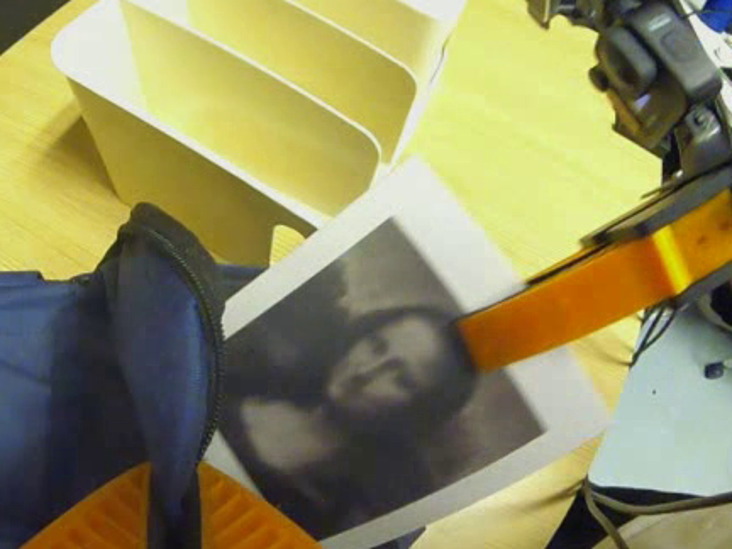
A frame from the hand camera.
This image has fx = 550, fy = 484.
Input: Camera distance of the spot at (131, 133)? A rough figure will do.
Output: 33cm
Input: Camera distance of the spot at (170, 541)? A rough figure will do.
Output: 10cm
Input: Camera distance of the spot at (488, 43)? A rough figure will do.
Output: 63cm
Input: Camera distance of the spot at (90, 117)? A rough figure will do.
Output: 33cm
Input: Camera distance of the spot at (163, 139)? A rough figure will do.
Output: 31cm
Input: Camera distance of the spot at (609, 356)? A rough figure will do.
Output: 48cm
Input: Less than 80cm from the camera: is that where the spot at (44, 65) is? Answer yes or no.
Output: Yes
